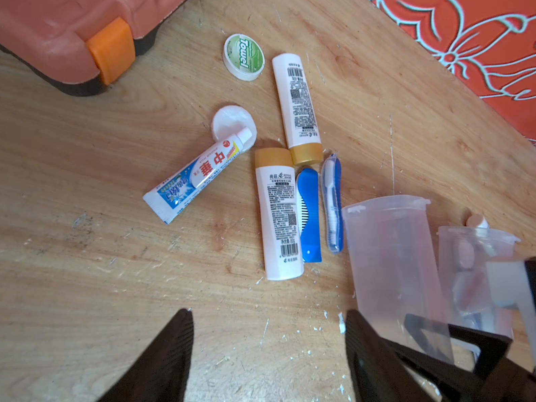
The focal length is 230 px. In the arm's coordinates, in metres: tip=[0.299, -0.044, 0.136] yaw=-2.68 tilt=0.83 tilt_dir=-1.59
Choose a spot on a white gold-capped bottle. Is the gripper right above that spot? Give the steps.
White gold-capped bottle: pixel (279, 221)
Going straight down, the gripper lands at: (211, 285)
Gap right in the image ≈ 0.054 m
Gap up in the image ≈ 0.052 m
Image right, in the arm's axes = (cos(yaw), sin(yaw)) = (cos(-2.68), sin(-2.68)) = (-0.895, -0.445)
Image up, in the arm's axes = (-sin(yaw), cos(yaw)) = (0.445, -0.895)
Move = gap right × image right + gap up × image up = 0.054 × (-0.895, -0.445) + 0.052 × (0.445, -0.895) = (-0.025, -0.071) m
Goal = tip + move = (0.299, -0.044) + (-0.025, -0.071) = (0.274, -0.115) m
Length of the move = √((-0.025)² + (-0.071)²) = 0.075 m
Lined up (within 0.02 m)? 0.075 ≥ 0.02, so no
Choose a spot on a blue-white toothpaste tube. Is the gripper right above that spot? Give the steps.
Blue-white toothpaste tube: pixel (196, 175)
Going straight down, the gripper lands at: (211, 285)
Gap right in the image ≈ -0.022 m
Gap up in the image ≈ 0.086 m
Image right, in the arm's axes = (cos(yaw), sin(yaw)) = (cos(-2.68), sin(-2.68)) = (-0.895, -0.445)
Image up, in the arm's axes = (-sin(yaw), cos(yaw)) = (0.445, -0.895)
Move = gap right × image right + gap up × image up = -0.022 × (-0.895, -0.445) + 0.086 × (0.445, -0.895) = (0.058, -0.067) m
Goal = tip + move = (0.299, -0.044) + (0.058, -0.067) = (0.357, -0.111) m
Length of the move = √(0.058² + (-0.067)²) = 0.089 m
Lined up (within 0.02 m)? 0.089 ≥ 0.02, so no
